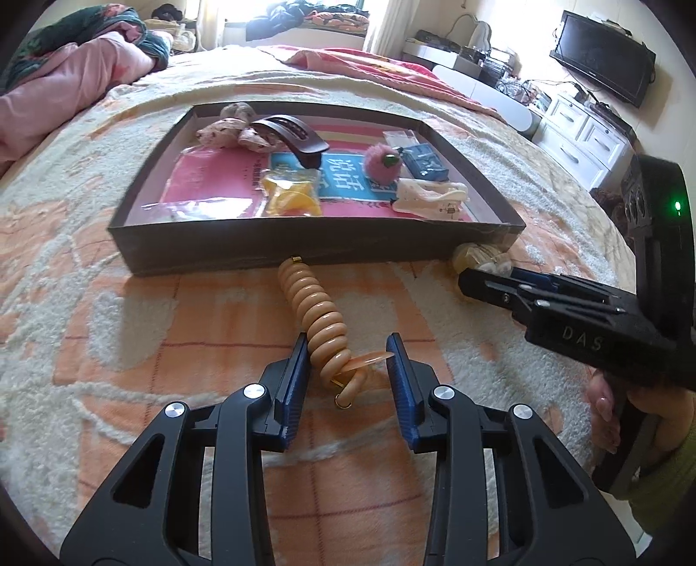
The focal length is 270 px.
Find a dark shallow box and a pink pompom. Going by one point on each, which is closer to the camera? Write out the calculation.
Dark shallow box: pixel (230, 242), depth ≈ 13.0 cm
Pink pompom: pixel (380, 166), depth ≈ 22.1 cm
Compare the depths: 13.0 < 22.1
Answer: dark shallow box
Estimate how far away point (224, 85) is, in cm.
35.6
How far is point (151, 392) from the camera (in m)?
0.090
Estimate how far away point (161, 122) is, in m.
0.280
